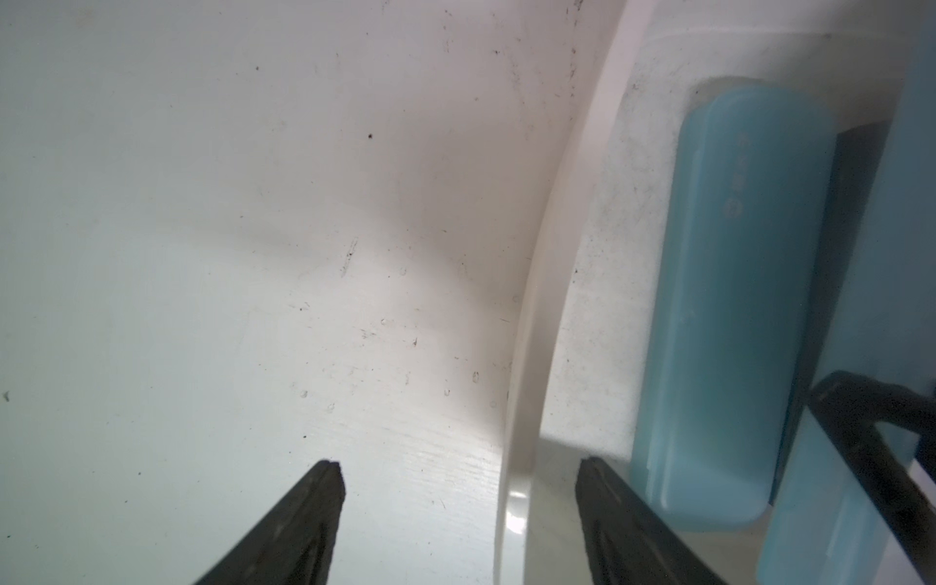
- For a straight-on approach to the light blue case at (755, 151), what lateral and vertical repositioning does the gripper need first?
A: right 13.8 centimetres and down 7.3 centimetres B: left 13.8 centimetres and down 7.3 centimetres C: left 13.8 centimetres and up 7.3 centimetres D: right 13.8 centimetres and up 7.3 centimetres
- D: right 13.8 centimetres and up 7.3 centimetres
- How far forward, along the gripper's axis, is the light blue case at (755, 151) from the tips of the jaws?
A: 15.0 centimetres B: 10.3 centimetres
- B: 10.3 centimetres
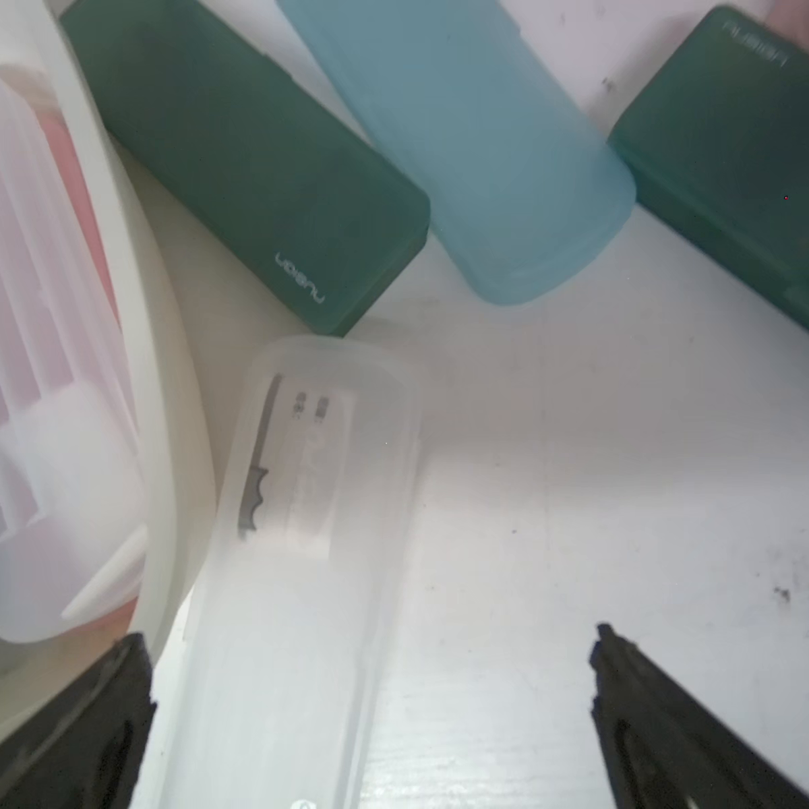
- For a straight-on approach to the light blue case at (456, 102), what lateral and vertical repositioning does the gripper need first?
A: left 3.9 centimetres and up 10.8 centimetres B: right 3.9 centimetres and up 10.8 centimetres C: right 3.9 centimetres and down 10.8 centimetres D: left 3.9 centimetres and down 10.8 centimetres
- B: right 3.9 centimetres and up 10.8 centimetres
- How far forward, along the gripper's axis, is the light blue case at (456, 102) from the tips of the jaws?
A: 32.1 centimetres B: 16.6 centimetres
- B: 16.6 centimetres
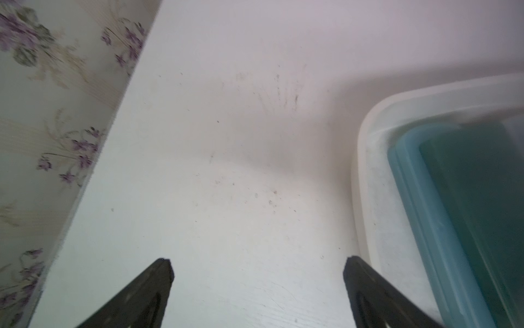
- For a straight-on approach to the light blue case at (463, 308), what lateral and vertical repositioning does the gripper need first?
A: right 20.0 centimetres and down 11.3 centimetres B: right 20.0 centimetres and up 11.3 centimetres C: left 20.0 centimetres and up 11.3 centimetres D: left 20.0 centimetres and down 11.3 centimetres
- A: right 20.0 centimetres and down 11.3 centimetres
- How far forward, along the gripper's axis, is the light blue case from the tips of the jaws?
A: 7.2 centimetres B: 3.7 centimetres C: 13.7 centimetres D: 1.9 centimetres
- B: 3.7 centimetres
